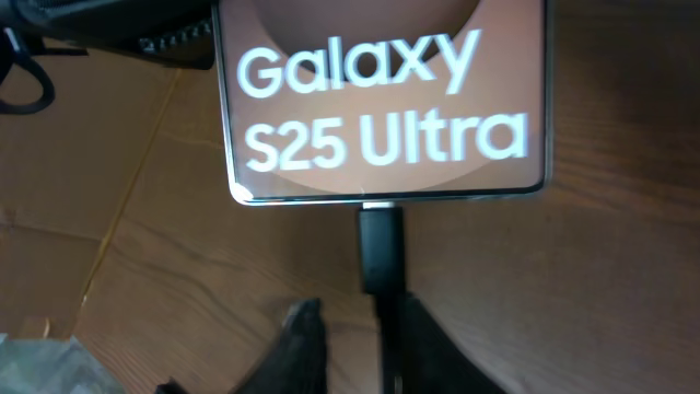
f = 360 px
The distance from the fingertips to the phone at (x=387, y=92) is 61mm.
